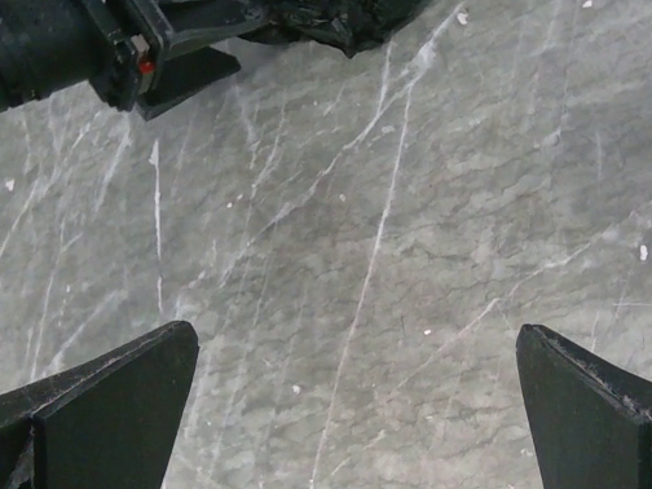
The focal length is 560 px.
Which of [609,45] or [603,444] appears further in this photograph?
[609,45]

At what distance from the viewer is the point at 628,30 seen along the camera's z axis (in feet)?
1.024

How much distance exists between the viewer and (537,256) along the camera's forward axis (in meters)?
0.314

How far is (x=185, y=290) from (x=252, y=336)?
72 mm

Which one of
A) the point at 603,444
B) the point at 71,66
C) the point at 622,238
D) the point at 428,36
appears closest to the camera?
the point at 603,444

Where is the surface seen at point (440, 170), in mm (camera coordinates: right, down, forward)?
(73, -47, 352)

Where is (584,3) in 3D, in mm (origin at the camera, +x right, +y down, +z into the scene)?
(155, -145, 327)

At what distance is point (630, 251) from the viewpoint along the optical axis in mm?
291

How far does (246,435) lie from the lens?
386 millimetres

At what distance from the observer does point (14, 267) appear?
532 millimetres

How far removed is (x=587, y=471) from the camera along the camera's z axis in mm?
95

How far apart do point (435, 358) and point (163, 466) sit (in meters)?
0.225

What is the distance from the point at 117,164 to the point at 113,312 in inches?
4.89

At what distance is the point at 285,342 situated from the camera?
38.4 centimetres

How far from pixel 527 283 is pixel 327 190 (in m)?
0.149

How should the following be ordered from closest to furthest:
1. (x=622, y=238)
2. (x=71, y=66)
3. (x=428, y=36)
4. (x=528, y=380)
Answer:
(x=528, y=380)
(x=622, y=238)
(x=71, y=66)
(x=428, y=36)

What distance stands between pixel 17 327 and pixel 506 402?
0.427 metres

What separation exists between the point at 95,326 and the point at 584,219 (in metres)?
0.380

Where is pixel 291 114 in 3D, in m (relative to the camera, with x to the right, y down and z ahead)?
(-0.024, -0.094, 0.415)

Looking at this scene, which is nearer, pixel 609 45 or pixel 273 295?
pixel 609 45

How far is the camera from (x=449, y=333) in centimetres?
33.1

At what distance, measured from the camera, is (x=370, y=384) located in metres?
0.349

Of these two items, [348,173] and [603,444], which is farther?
[348,173]
